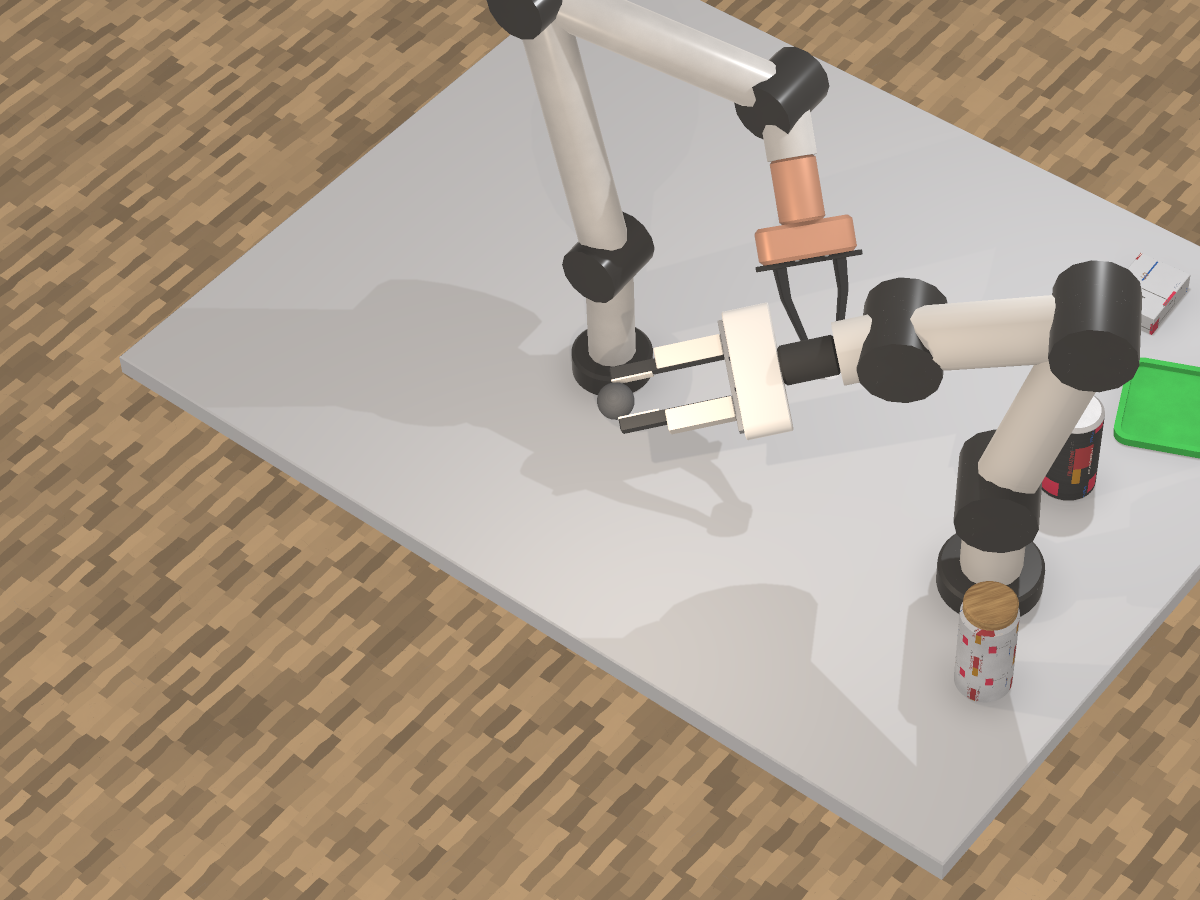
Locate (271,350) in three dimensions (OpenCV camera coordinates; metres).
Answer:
(-0.390, -0.118, 3.704)

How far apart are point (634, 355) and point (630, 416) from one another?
1.165ft

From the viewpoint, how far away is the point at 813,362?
3.258 m

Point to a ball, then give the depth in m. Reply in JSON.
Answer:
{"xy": [615, 400], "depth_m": 3.281}

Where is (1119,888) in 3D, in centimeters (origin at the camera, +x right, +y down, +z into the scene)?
(67.5, 57.0, 405.6)

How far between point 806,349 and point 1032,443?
0.835ft

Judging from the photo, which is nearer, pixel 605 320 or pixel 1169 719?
pixel 605 320

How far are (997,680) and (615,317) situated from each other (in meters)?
0.623

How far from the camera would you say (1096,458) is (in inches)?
136.79

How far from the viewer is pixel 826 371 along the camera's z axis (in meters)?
3.263

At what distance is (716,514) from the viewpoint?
11.530 ft

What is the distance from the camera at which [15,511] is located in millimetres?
4542

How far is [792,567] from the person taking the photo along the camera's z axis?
136.22 inches

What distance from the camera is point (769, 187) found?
3865 millimetres

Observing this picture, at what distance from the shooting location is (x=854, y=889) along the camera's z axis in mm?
4067

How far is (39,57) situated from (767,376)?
230.7 centimetres

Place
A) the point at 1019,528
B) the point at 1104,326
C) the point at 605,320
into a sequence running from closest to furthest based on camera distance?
the point at 1104,326 < the point at 1019,528 < the point at 605,320

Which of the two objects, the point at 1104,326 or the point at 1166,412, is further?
the point at 1166,412
